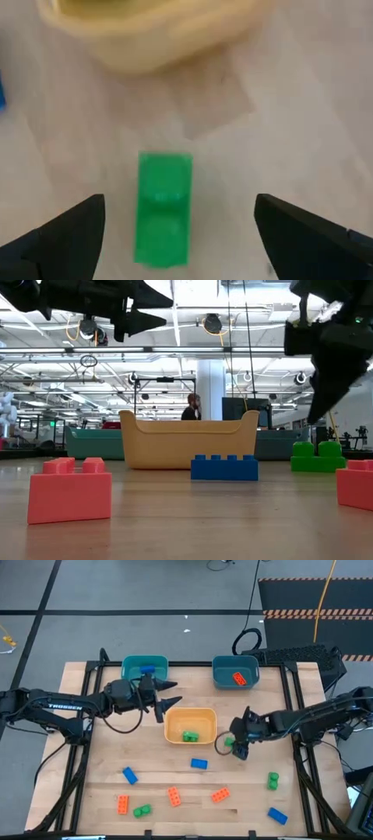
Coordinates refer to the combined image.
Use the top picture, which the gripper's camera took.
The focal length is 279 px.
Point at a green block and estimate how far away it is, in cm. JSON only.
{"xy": [165, 207], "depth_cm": 14.9}
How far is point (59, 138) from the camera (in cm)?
17.5
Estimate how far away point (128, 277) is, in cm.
16.3
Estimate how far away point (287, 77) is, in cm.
17.4
